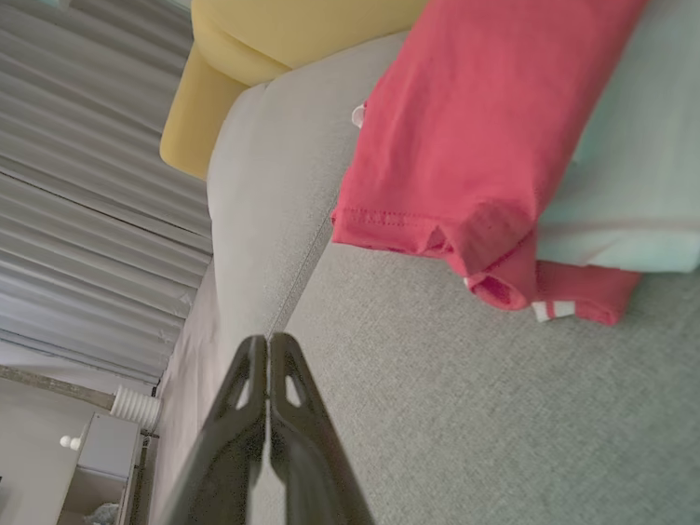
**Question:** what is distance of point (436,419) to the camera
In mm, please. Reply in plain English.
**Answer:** From where the picture was taken, point (436,419) is about 197 mm away.

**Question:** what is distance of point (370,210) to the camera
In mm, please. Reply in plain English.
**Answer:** From where the picture was taken, point (370,210) is about 219 mm away.

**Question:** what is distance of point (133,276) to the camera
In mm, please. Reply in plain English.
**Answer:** From where the picture was taken, point (133,276) is about 3607 mm away.

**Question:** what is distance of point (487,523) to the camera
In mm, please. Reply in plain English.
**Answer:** From where the picture was taken, point (487,523) is about 159 mm away.

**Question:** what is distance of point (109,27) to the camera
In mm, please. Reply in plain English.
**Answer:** From where the picture was taken, point (109,27) is about 3097 mm away.

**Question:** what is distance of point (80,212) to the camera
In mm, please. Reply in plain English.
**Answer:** From where the picture was taken, point (80,212) is about 3346 mm away.

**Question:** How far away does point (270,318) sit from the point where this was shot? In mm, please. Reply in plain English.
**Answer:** The camera is separated from point (270,318) by 607 mm.

